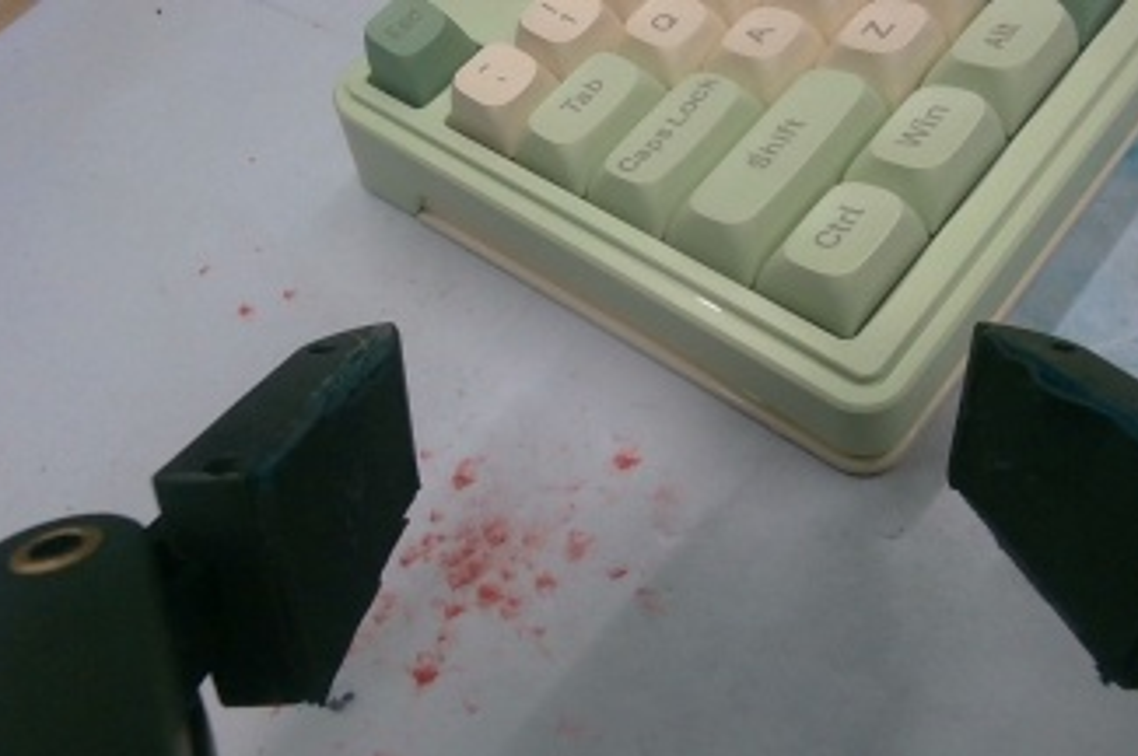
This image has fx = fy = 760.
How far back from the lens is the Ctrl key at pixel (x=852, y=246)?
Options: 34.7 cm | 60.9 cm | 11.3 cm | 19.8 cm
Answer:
11.3 cm
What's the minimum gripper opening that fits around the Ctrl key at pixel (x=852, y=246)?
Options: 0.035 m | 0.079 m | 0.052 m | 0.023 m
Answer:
0.023 m
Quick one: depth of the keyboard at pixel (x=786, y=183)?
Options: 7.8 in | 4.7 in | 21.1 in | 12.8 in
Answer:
4.7 in
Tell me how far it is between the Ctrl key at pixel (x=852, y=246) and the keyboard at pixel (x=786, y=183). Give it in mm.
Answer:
16 mm.
